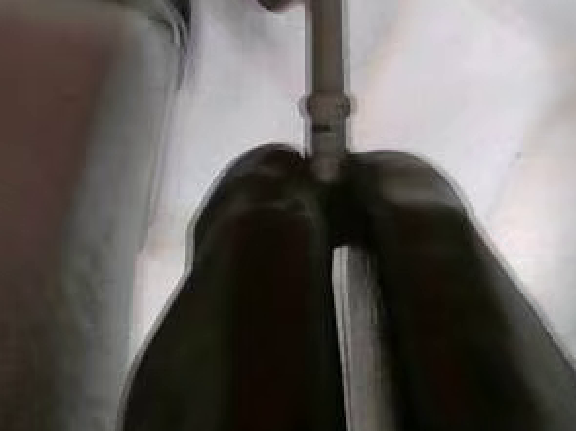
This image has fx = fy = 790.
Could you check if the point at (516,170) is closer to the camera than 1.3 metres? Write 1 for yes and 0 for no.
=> 1
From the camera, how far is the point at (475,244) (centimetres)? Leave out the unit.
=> 7.6
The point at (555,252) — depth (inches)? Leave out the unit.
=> 27.0
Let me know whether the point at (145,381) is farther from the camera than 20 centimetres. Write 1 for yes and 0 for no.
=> 0
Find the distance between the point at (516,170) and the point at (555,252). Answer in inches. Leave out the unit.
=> 3.4
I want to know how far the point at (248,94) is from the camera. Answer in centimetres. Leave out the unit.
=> 60.6
